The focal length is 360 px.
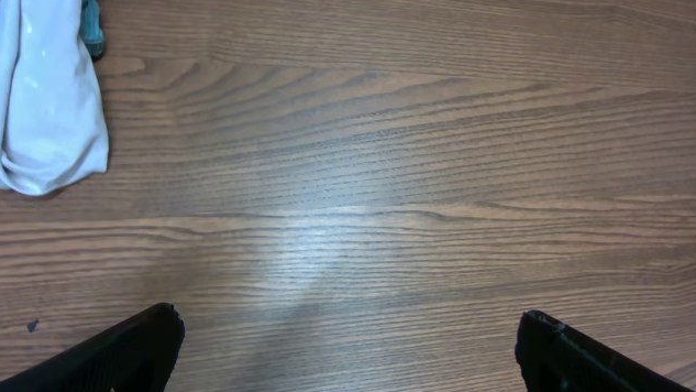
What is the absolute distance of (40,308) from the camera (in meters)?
0.228

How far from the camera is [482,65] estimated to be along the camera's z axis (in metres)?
0.348

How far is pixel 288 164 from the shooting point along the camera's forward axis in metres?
0.284

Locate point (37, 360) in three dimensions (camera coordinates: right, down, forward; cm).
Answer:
(-19.5, 10.3, 22.3)

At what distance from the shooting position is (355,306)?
0.911 feet

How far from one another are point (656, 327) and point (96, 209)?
1.644 ft

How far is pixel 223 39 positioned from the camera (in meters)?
0.289

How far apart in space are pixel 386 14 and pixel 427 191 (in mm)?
169

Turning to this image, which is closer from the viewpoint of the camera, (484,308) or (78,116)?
(78,116)

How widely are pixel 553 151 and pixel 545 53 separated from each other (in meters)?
0.107

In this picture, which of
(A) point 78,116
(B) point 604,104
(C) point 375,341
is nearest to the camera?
(A) point 78,116

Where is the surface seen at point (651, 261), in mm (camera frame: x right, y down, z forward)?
(308, 67, 357)

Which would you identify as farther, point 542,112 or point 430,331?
point 542,112

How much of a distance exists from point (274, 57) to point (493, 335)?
297 mm

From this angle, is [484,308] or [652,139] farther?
[652,139]

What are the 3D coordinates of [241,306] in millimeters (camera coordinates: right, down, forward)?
(-77, 80, 258)

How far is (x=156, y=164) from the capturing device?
10.26 inches

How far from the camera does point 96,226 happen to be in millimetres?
244

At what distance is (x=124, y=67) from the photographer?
0.875 feet

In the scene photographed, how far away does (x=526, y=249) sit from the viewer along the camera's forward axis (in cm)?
32.3

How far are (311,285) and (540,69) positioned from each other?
1.032ft

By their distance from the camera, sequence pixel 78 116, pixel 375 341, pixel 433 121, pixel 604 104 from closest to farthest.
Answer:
pixel 78 116
pixel 375 341
pixel 433 121
pixel 604 104

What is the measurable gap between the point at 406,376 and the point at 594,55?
0.387 m
